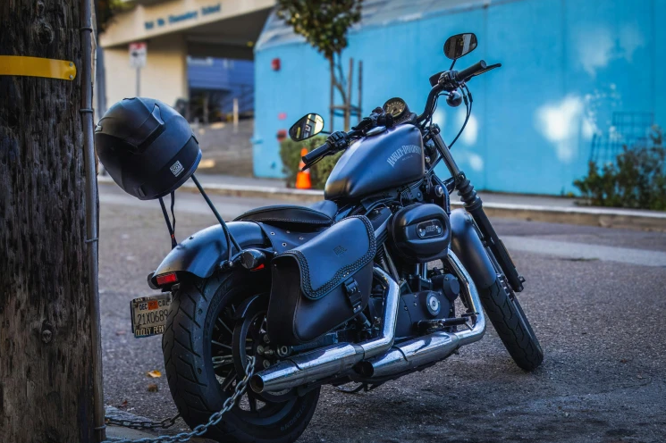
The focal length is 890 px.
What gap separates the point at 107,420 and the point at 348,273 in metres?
1.16

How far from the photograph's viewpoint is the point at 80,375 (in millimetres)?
3026

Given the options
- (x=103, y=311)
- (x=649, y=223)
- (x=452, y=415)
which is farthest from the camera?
(x=649, y=223)

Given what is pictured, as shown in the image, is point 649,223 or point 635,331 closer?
point 635,331

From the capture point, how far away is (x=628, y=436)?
11.7ft

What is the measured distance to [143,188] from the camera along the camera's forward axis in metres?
3.09

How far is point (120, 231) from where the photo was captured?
1148cm

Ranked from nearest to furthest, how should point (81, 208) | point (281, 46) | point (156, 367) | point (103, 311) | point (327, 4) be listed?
point (81, 208) < point (156, 367) < point (103, 311) < point (327, 4) < point (281, 46)

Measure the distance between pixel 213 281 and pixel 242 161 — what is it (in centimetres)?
2511

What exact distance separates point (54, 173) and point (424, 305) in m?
1.69

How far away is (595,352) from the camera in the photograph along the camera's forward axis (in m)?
4.96

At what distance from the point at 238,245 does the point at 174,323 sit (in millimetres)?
369

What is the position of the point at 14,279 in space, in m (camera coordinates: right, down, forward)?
(-1.05, 0.19, 2.95)

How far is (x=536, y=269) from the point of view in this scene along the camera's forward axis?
7.81m

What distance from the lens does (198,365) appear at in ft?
10.2

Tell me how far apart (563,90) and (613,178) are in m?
2.72

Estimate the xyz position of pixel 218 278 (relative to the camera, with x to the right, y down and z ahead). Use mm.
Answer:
(-412, 204, 3216)

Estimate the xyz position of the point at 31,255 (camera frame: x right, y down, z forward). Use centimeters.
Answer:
(-100, 11, 297)

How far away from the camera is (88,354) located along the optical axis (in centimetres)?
305

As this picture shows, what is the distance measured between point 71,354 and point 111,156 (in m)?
0.68

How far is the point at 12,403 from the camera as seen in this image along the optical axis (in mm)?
2946

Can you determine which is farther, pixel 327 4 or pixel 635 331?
pixel 327 4

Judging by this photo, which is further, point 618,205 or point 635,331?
point 618,205
